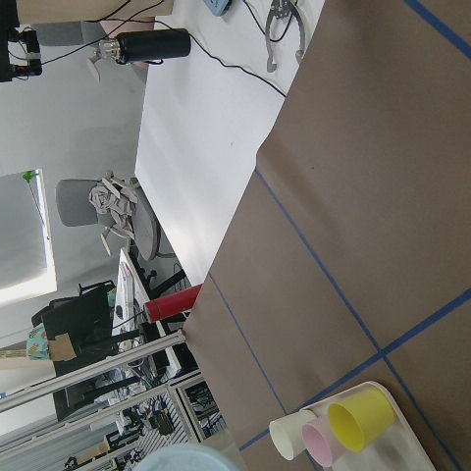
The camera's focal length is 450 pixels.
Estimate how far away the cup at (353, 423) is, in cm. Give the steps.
Physical size: about 9.6 cm
Endpoints: (334, 433), (390, 405)
Size in the image = sqrt((390 - 334)^2 + (433 - 405)^2) = 63 px
Depth = focal length * physical size / size in the image = 450 * 9.6 / 63 = 68.6 cm
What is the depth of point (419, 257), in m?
0.59
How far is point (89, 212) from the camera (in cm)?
310.1
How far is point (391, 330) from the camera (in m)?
0.67
